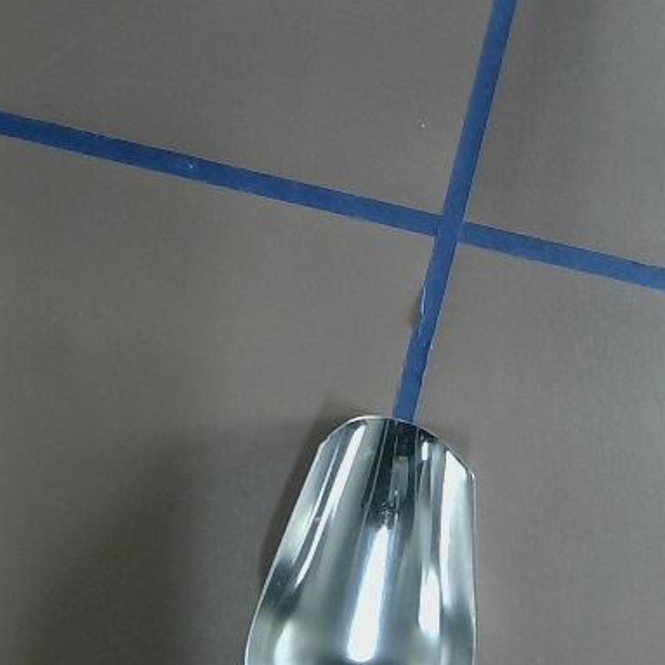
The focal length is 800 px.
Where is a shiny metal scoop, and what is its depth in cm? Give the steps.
Pixel: (362, 638)
Endpoints: (266, 584), (473, 584)
Apparent span = 473 − 266 = 207 px
Physical span ≈ 9.1 cm
Distance = focal length × physical span / apparent span = 800 × 9.1 / 207 = 35.2 cm
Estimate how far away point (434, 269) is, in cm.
35.9
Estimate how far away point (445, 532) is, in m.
0.35
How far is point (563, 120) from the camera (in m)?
0.36
